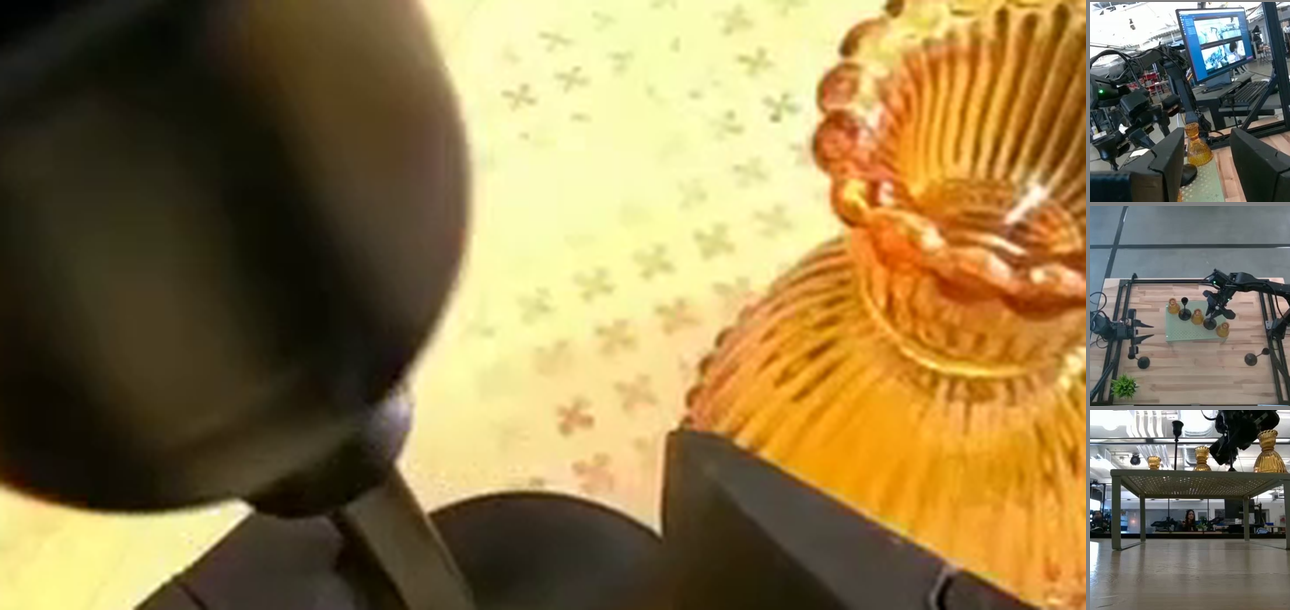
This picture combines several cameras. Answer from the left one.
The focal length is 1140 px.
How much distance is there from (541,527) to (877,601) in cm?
10.9

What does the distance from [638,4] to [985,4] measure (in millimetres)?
322

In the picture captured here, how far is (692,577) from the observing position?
99 millimetres

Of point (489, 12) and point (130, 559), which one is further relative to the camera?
point (489, 12)

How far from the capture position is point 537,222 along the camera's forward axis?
1.244ft

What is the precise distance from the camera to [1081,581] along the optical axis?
158 millimetres

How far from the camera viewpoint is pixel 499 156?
0.394 m

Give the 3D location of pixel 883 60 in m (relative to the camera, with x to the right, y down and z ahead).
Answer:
(0.030, -0.022, 0.104)

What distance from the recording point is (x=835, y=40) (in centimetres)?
39.7

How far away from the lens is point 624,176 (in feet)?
1.255

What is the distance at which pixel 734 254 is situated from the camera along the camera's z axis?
1.189 feet

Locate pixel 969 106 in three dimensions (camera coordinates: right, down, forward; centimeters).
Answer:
(3.8, -1.8, 10.6)

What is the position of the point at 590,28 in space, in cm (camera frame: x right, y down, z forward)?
(1.6, -9.9, 41.4)

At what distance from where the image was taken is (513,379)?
353 mm

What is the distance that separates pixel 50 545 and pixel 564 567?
0.785ft

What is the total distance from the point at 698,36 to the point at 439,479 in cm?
18.1

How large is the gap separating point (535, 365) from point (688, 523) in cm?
25.6

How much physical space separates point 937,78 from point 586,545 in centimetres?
9.5

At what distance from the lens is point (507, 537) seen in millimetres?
177
